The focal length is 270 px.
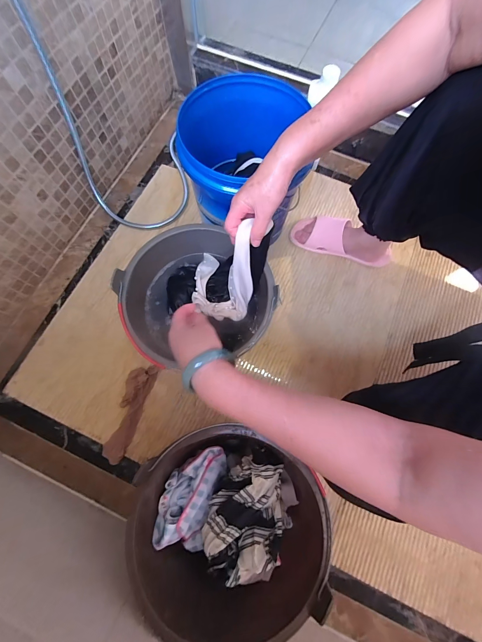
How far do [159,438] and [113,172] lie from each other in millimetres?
669

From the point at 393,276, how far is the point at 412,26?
46.8 centimetres

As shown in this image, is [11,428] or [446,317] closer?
[11,428]

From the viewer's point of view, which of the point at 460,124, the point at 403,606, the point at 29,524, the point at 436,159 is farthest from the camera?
the point at 403,606

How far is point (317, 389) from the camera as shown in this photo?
57.2cm

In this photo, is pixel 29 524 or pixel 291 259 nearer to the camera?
pixel 29 524

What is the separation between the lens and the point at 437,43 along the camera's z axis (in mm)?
261

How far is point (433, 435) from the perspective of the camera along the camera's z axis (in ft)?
0.769

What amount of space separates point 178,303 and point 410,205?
42.2cm

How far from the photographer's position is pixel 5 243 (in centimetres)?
51.6

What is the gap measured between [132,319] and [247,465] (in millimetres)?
325

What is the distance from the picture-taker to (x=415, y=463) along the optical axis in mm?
218

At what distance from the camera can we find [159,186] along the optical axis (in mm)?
701

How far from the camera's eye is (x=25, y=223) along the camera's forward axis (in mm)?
534

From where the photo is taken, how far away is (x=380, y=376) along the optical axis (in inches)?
23.17

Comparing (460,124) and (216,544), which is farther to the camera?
(216,544)

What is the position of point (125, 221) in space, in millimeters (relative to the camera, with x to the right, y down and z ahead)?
(-288, -249, 663)

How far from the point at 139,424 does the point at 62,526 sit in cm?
18.3

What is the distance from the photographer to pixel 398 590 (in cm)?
47.2

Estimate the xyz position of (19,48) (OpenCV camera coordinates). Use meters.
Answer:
(-0.347, -0.427, 0.417)

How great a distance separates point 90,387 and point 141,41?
78.3 centimetres

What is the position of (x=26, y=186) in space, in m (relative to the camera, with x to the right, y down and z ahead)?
(-0.413, -0.258, 0.511)

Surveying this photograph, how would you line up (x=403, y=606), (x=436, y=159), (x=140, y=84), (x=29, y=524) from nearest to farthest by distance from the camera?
1. (x=436, y=159)
2. (x=29, y=524)
3. (x=403, y=606)
4. (x=140, y=84)
